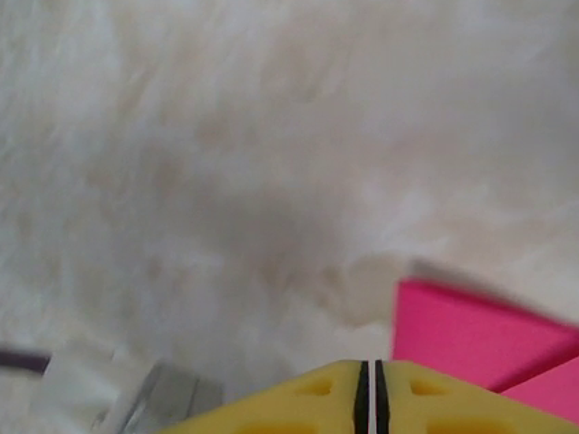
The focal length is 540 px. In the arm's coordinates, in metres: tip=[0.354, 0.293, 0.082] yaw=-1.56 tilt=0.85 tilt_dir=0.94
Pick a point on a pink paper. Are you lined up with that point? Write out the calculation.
Pink paper: pixel (489, 344)
Going straight down, the gripper lands at: (543, 316)
Offset right in the image ≈ -0.016 m
Offset up in the image ≈ -0.010 m
Image right, in the arm's axes = (cos(yaw), sin(yaw)) = (cos(-1.56), sin(-1.56)) = (0.011, -1.000)
Image up, in the arm's axes = (-sin(yaw), cos(yaw)) = (1.000, 0.011)
Move = offset right · image right + offset up · image up = -0.016 · (0.011, -1.000) + (-0.010) · (1.000, 0.011) = (-0.010, 0.016) m
Goal = tip + move = (0.354, 0.293) + (-0.010, 0.016) = (0.344, 0.309) m
Length of the move = √((-0.010)² + 0.016²) = 0.019 m
Lined up (within 0.02 m)? 0.019 < 0.02, so yes
